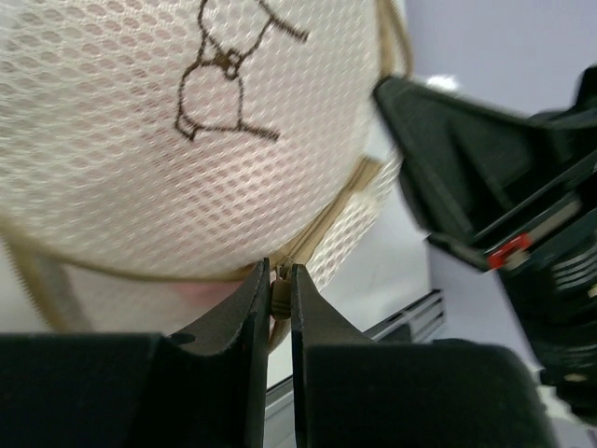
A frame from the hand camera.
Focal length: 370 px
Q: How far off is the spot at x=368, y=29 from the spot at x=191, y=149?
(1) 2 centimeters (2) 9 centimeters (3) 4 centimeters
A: (2)
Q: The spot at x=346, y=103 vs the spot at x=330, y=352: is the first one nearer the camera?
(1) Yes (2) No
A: (2)
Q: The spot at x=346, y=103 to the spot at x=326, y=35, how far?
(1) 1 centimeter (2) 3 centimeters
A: (2)
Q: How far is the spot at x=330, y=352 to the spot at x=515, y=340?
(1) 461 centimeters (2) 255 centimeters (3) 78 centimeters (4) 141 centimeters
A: (3)
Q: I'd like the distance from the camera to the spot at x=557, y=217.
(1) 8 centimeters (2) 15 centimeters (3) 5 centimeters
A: (2)
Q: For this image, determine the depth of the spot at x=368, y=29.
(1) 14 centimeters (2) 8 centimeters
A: (1)
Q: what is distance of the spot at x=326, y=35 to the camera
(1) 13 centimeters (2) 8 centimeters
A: (1)
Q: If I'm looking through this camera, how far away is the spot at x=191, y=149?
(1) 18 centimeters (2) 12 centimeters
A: (2)
